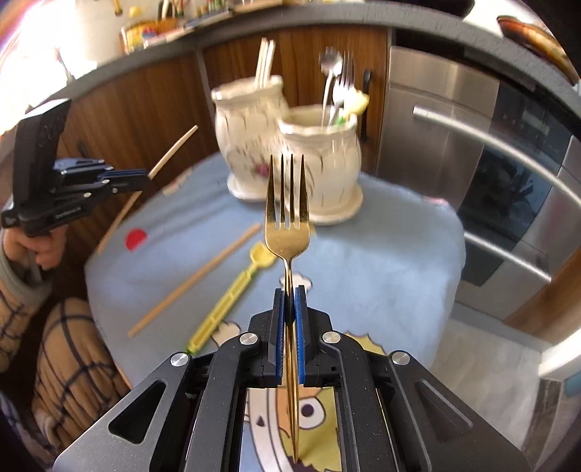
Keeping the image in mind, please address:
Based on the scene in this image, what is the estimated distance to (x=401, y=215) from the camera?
0.848 feet

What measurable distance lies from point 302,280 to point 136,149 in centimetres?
49.3

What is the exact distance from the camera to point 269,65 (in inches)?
8.40

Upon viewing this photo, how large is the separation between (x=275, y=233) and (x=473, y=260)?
1.780 feet

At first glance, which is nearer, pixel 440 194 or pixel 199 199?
pixel 199 199

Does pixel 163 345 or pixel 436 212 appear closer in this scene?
pixel 163 345

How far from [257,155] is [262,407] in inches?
9.36

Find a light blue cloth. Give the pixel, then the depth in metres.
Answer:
(381, 262), 0.219 metres

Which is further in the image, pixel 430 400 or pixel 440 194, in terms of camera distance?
pixel 440 194

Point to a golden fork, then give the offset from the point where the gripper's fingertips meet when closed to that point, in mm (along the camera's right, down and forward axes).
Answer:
[288,243], offset (-3, -35, 18)

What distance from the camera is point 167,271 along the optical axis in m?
0.233

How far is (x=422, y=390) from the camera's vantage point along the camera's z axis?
0.159 ft

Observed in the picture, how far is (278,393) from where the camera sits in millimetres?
146

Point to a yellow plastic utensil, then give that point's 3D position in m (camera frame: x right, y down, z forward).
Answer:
(233, 293), at (-0.055, 0.051, 0.204)

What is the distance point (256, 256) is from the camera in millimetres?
236

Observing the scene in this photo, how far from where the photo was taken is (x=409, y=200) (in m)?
0.273

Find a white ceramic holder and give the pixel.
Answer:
(287, 156)

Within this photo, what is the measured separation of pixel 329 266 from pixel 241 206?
14.7 centimetres

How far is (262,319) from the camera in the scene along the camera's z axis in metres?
0.095

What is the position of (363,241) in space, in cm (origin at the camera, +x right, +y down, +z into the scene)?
(8.1, 0.1, 23.9)

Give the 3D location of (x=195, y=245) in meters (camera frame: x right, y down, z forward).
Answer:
(-0.115, 0.007, 0.255)
